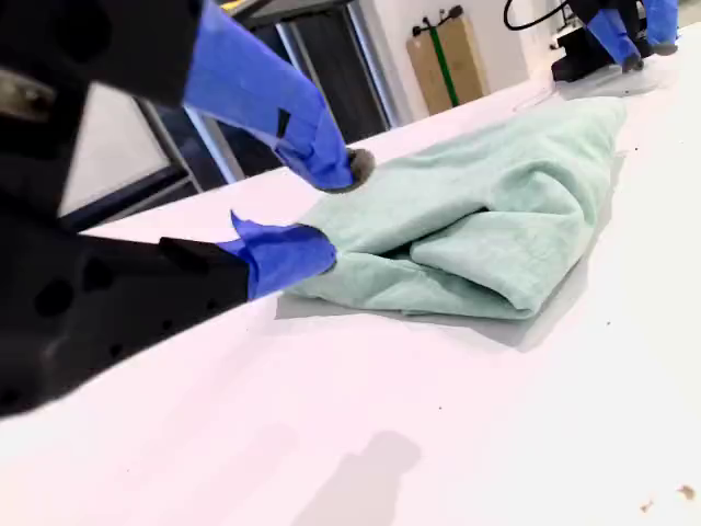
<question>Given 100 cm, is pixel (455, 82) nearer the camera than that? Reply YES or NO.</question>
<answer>NO</answer>
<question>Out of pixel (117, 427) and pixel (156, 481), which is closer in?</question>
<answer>Pixel (156, 481) is nearer the lens.</answer>
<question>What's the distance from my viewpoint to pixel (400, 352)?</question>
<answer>Roughly 15.4 cm.</answer>
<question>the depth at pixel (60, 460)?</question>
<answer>Approximately 17.9 cm.</answer>
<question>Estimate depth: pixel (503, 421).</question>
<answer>That's 11.2 cm.</answer>
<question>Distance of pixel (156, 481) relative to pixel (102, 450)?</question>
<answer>Looks like 4.2 cm.</answer>
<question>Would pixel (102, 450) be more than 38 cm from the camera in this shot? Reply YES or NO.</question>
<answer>NO</answer>
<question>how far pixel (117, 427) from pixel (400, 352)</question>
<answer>The distance is about 11.7 cm.</answer>
